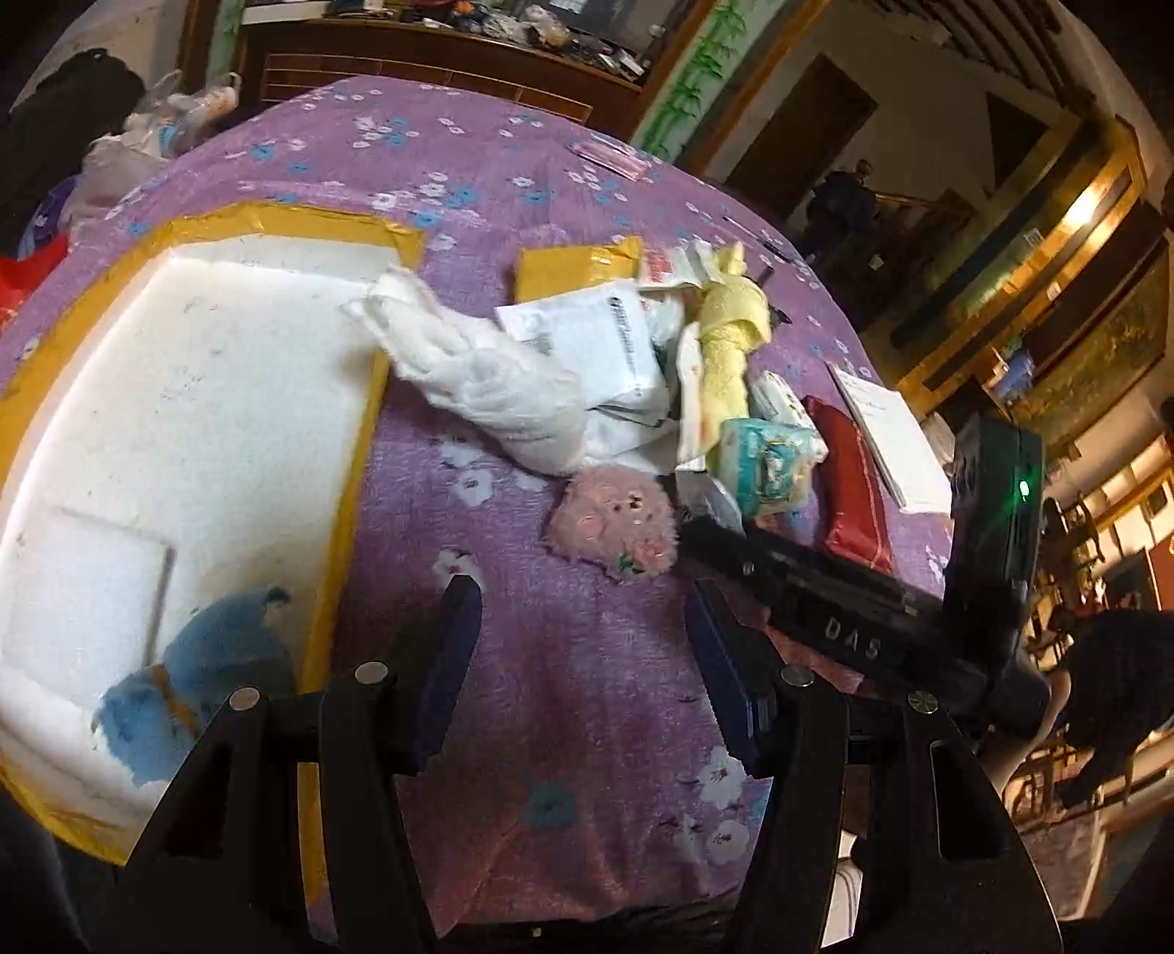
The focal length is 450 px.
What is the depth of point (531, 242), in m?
0.301
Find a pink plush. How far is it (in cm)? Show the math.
Position in the image: (613, 523)
Edges: (561, 497), (676, 548)
Apparent size = sqrt((676 - 561)^2 + (548 - 497)^2) = 126 px
Physical size ≈ 5.4 cm
Depth = focal length * physical size / apparent size = 450 * 5.4 / 126 = 19.3 cm
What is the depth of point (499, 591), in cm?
16.9
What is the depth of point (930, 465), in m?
0.418
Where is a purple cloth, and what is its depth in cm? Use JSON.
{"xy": [588, 705], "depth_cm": 15.7}
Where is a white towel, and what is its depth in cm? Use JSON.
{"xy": [485, 382], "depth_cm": 16.3}
